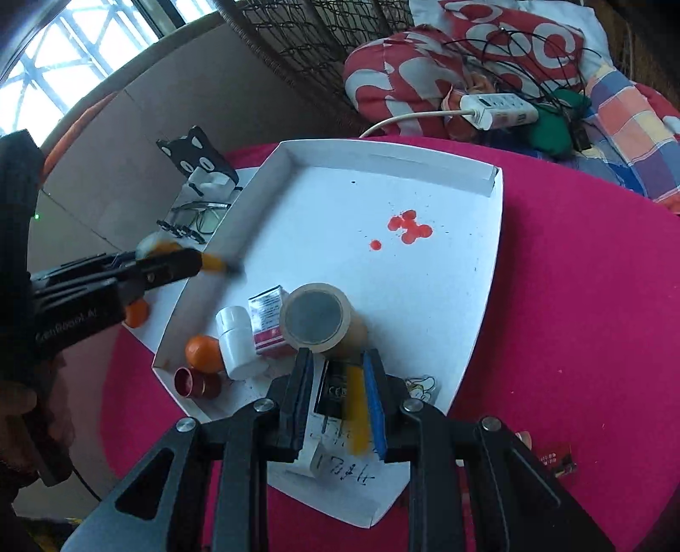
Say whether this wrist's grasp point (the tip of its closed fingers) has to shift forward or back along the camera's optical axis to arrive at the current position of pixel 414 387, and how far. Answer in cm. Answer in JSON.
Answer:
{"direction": "forward", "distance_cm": 3.7}

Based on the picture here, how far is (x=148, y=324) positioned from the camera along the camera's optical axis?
0.949 ft

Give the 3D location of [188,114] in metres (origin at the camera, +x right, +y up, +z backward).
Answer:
(-0.268, 0.309, -0.335)

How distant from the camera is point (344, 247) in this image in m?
0.242

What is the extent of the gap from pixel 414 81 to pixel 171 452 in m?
0.388

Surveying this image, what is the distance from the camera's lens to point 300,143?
276mm

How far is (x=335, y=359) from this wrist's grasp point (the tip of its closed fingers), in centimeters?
5.6

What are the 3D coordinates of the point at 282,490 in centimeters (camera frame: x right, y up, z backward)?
(-3.9, -14.2, -13.7)

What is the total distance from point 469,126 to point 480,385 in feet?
1.007

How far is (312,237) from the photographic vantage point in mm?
257

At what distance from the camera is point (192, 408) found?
189 mm

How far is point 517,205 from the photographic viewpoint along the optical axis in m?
0.206

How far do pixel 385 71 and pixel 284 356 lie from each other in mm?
354

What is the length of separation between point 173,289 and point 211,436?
0.295m

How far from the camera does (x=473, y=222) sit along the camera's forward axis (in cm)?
21.2

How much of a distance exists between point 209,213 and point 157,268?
227mm

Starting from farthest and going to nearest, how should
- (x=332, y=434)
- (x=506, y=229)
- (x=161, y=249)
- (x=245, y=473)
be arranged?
1. (x=506, y=229)
2. (x=332, y=434)
3. (x=161, y=249)
4. (x=245, y=473)

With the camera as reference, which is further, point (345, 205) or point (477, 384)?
point (345, 205)

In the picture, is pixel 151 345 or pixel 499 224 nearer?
pixel 499 224

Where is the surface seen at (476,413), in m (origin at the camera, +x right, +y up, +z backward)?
(0.102, -0.094, -0.157)

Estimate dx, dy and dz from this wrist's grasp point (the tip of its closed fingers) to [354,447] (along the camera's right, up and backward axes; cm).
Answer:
(1.1, -8.5, -4.0)

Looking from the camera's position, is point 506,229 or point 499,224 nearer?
point 499,224

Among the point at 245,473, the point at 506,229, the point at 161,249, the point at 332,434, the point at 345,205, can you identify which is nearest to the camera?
the point at 245,473

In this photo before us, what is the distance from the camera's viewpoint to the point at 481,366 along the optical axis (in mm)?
169

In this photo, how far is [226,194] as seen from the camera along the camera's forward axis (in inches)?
11.79

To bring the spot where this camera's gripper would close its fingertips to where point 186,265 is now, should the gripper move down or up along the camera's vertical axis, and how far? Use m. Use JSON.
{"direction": "up", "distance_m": 0.049}

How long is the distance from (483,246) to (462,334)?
3.21 inches
